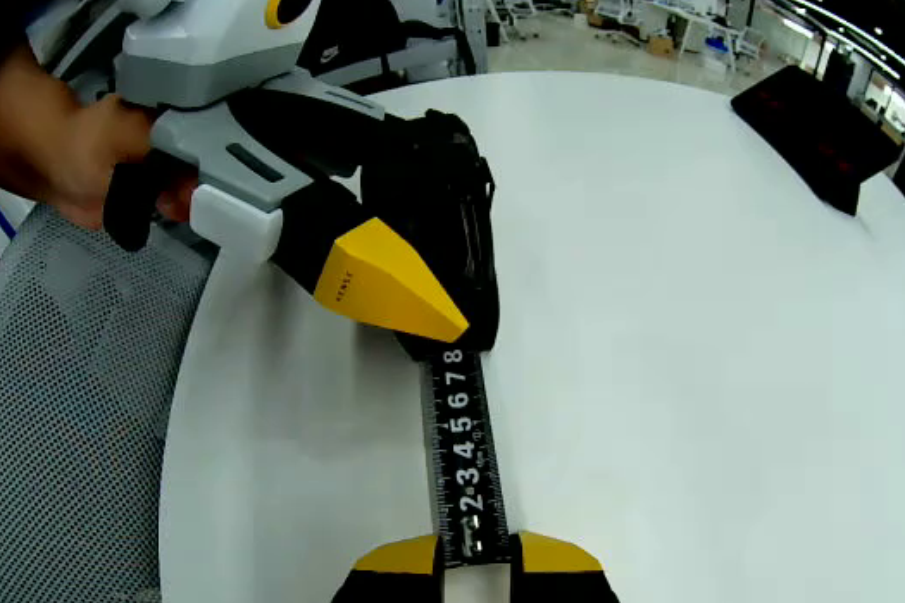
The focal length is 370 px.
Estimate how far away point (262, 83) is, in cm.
11.2
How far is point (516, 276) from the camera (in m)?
0.183
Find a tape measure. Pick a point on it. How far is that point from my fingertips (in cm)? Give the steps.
Where the fingertips would meet: at (488, 520), depth ≈ 12.5 cm
Tape measure: at (468, 500), depth ≈ 11.0 cm
Ahead = object depth - fingertip depth = 11.0 - 12.5 = -1.5 cm
Right of the fingertips ≈ -0.7 cm
Down from the fingertips ≈ -1.5 cm
Distance = √(ahead² + right² + down²) = √((-1.5)² + (-0.7)² + (-1.5)²) = 2.2 cm
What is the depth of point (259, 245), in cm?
8.8
